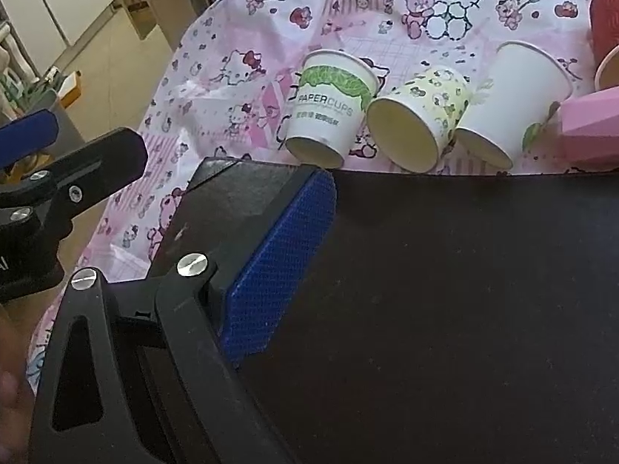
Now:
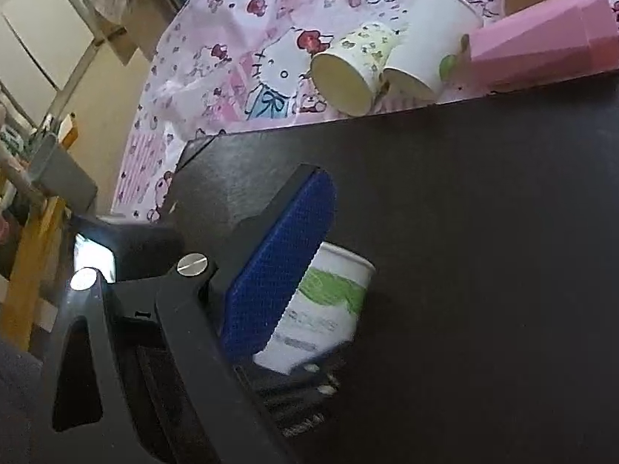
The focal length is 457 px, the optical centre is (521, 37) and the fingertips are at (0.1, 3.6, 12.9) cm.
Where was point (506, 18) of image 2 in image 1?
[604, 92]
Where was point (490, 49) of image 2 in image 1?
[586, 124]
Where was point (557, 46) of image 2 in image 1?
out of view
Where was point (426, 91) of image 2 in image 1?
[501, 158]
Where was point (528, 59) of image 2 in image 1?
out of view
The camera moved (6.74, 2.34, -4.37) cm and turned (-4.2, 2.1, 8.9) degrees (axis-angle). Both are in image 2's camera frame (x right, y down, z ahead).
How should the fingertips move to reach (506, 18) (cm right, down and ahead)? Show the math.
Match in image 1: (604, 92)
Lens distortion: small
Corrected for the turn = (604, 92) rotated by (4.2, -2.1, -8.9) degrees = (591, 46)
Shift in x = 591 − 506 = 85 px
Pixels from centre = 591 − 521 = 70 px
Depth = (focal length × move right − pixels from centre × move ahead) ÷ shift = (457 × 6.74 − 70 × (-4.37)) ÷ 85 = (3080.18 − (-305.9)) ÷ 85 = 3386.08 ÷ 85 = 39.8 cm
Right of the camera = (x − centre x) × depth ÷ focal length = (506 − 521) × 39.8 ÷ 457 = -1.3 cm
Down from the camera = (y − centre y) × depth ÷ focal length = (18 − 37) × 39.8 ÷ 457 = -1.7 cm
Offset = (right, down, depth) − fingertips = (-1.3, -1.7, 39.8) − (0.1, 3.6, 12.9) = (-1.4, -5.3, 26.9) cm
Is that point where the fingertips would close? no
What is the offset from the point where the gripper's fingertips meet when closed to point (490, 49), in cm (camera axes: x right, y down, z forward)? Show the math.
Match in image 1: (586, 124)
Lens distortion: small
Corrected for the turn = (586, 124) rotated by (4.2, -2.1, -8.9) degrees = (578, 80)
Shift in x = 578 − 490 = 88 px
Pixels from centre = 578 − 521 = 57 px
Depth = (focal length × move right − pixels from centre × move ahead) ÷ shift = (457 × 6.74 − 57 × (-4.37)) ÷ 88 = (3080.18 − (-249.09)) ÷ 88 = 3329.27 ÷ 88 = 37.8 cm
Right of the camera = (x − centre x) × depth ÷ focal length = (490 − 521) × 37.8 ÷ 457 = -2.6 cm
Down from the camera = (y − centre y) × depth ÷ focal length = (49 − 37) × 37.8 ÷ 457 = 1.0 cm
Offset = (right, down, depth) − fingertips = (-2.6, 1.0, 37.8) − (0.1, 3.6, 12.9) = (-2.7, -2.6, 24.9) cm
Is that point where the fingertips would close? no
